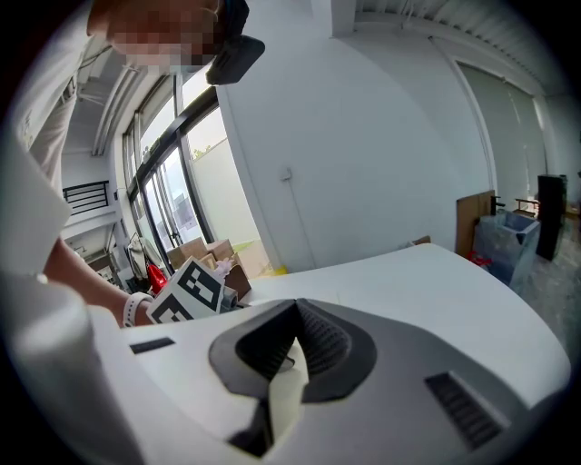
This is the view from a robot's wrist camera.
Tell me the distance from the viewpoint to the point at 324,116.
about 785 mm
Find the distance between the point at 201,161 and the camera.
about 1444 mm
distance from camera to the point at 308,262?
about 1112 mm
For this image, determine the depth of the point at 331,191.
about 921 mm
What distance separates the point at 221,218 from the camera?
about 1580 mm
